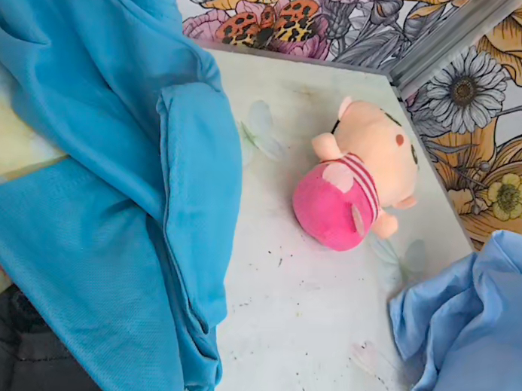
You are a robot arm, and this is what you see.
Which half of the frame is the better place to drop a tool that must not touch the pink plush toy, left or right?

Left.

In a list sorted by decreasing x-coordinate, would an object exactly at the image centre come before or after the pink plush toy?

After.

